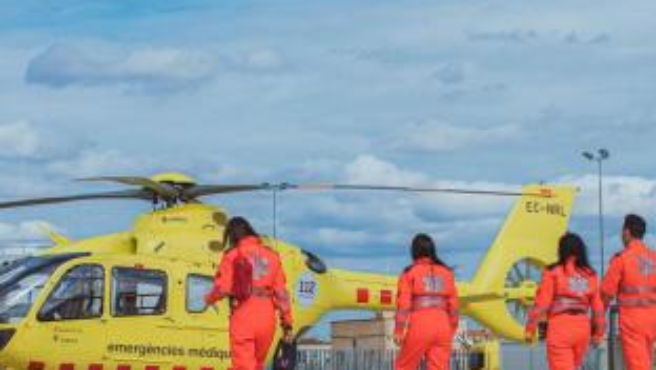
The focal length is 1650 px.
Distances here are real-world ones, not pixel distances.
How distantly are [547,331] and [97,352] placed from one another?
21.0 feet

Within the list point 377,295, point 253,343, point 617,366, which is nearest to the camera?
point 253,343

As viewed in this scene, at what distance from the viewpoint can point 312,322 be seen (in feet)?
72.7

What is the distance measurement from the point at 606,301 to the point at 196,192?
7169 millimetres

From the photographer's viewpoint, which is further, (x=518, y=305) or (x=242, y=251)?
(x=518, y=305)

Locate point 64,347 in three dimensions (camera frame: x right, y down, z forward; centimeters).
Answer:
(-311, 192, 1943)

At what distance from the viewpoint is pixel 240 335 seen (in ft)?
46.6

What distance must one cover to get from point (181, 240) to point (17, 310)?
2486mm

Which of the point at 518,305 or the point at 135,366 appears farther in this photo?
the point at 518,305

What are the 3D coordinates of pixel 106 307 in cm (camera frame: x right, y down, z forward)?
(-267, 148, 1980)

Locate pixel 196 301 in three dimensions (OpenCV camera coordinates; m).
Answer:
(-1.64, 1.46, 20.58)

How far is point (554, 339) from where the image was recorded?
1539 centimetres

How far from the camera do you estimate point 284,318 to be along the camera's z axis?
14549 mm

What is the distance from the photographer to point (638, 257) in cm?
1542

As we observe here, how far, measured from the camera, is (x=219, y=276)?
47.2 ft

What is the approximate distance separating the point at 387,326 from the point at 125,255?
57144mm

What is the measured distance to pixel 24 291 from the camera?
19348 millimetres

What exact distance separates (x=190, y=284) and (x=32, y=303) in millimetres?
2160

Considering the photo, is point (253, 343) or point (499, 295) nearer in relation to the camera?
point (253, 343)

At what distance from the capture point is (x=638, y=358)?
1505cm

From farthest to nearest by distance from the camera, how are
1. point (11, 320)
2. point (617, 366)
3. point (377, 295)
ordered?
point (617, 366) → point (377, 295) → point (11, 320)

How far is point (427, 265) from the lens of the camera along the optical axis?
51.2 feet

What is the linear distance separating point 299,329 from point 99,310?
134 inches
